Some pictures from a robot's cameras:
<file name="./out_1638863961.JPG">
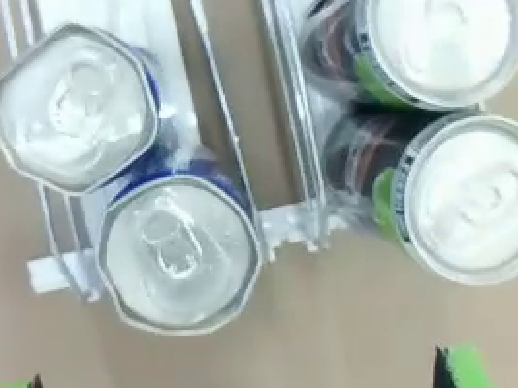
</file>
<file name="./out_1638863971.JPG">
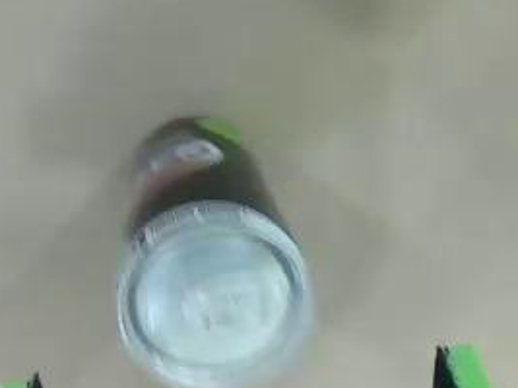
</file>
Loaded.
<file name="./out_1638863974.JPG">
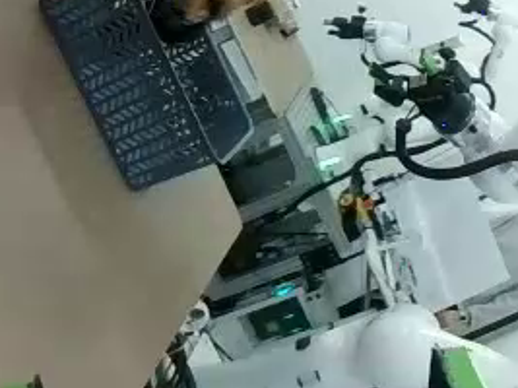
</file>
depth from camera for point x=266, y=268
289.8 cm
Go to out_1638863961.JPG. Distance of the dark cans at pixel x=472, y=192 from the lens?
21.5 cm
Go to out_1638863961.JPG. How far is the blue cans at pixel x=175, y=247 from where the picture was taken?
21.2 cm
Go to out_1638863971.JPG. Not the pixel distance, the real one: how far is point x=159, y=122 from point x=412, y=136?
12.1 cm
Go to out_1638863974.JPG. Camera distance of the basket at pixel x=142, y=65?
82.0 cm
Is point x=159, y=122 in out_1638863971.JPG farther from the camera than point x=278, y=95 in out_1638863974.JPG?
No
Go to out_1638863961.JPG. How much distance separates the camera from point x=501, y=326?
37.9 cm
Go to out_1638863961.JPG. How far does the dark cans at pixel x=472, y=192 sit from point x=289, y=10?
16.5 cm
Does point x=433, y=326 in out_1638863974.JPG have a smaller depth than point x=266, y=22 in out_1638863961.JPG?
No
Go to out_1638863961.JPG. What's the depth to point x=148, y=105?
20.3 cm
